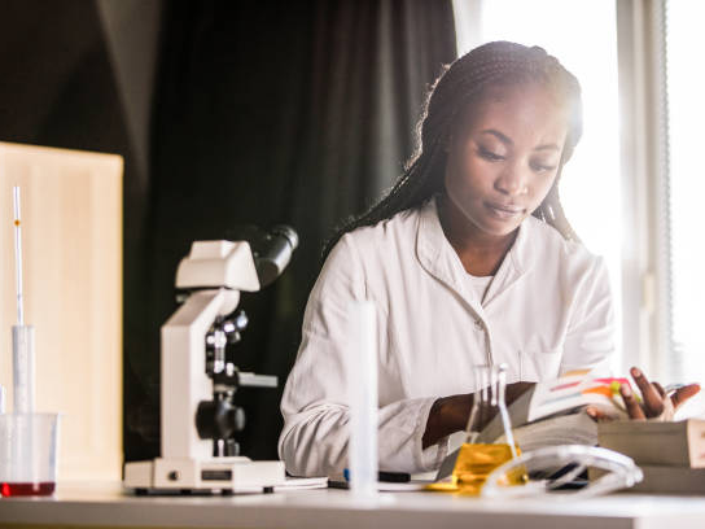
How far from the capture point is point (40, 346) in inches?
121

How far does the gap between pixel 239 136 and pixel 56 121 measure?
72 cm

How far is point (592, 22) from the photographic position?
2237mm

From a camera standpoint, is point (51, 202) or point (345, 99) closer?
point (345, 99)

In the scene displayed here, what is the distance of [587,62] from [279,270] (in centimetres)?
84

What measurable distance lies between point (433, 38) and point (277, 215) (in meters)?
0.57

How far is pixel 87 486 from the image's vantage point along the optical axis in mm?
1800

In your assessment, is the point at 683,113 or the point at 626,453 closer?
the point at 626,453

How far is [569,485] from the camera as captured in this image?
5.10ft

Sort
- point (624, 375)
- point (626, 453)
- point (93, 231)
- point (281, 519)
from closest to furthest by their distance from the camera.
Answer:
point (281, 519) < point (626, 453) < point (624, 375) < point (93, 231)

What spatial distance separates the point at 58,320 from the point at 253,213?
89 centimetres

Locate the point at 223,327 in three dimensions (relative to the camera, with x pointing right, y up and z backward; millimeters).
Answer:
(-201, -98, -1605)

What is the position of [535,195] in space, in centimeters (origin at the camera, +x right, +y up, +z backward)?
(38, 15, -216)

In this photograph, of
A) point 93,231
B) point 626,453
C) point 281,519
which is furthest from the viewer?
point 93,231

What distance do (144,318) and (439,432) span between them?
1026 millimetres

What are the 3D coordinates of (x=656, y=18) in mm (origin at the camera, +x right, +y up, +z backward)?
(667, 539, -2261)

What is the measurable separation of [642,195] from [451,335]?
0.51 meters

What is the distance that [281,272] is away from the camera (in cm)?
241

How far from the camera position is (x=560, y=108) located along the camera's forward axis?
2.18 meters

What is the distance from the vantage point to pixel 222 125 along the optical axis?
8.66ft

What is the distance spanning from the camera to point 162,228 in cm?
271

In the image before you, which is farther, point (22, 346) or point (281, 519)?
point (22, 346)

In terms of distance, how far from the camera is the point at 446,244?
219cm
